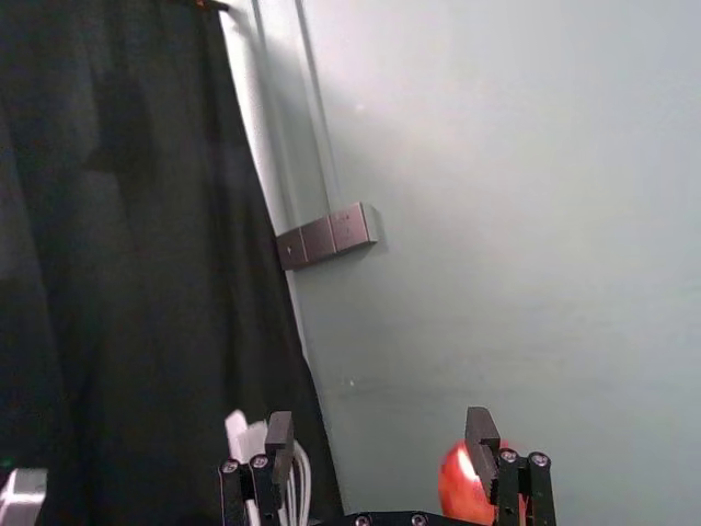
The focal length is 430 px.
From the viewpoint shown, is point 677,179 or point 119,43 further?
point 119,43

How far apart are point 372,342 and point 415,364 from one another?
109mm

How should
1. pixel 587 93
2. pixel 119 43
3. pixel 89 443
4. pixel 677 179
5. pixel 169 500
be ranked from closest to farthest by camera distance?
1. pixel 677 179
2. pixel 587 93
3. pixel 89 443
4. pixel 169 500
5. pixel 119 43

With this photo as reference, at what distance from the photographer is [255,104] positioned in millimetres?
1101

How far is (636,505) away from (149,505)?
2.789 feet

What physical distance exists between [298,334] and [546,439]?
1.893 feet

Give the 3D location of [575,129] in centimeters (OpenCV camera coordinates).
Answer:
(36.6, -21.8, 69.4)

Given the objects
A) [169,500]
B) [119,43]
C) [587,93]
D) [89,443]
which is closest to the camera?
[587,93]

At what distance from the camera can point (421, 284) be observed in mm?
871

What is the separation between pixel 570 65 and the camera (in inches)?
27.30

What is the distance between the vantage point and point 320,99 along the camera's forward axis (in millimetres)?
995

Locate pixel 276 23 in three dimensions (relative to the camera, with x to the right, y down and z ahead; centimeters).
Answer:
(-18.2, -59.9, 106.6)

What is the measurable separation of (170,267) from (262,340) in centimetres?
26.3

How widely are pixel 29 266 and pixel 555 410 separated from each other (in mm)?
948

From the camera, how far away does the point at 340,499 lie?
100.6 centimetres

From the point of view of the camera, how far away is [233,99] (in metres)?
1.103

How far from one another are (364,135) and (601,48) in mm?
452

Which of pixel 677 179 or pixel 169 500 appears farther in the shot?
pixel 169 500

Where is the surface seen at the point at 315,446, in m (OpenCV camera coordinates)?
(-0.078, 0.422, 0.994)

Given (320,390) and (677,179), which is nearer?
(677,179)

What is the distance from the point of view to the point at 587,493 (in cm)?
70.5

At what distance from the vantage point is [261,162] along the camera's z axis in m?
1.087

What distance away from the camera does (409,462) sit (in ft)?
2.961
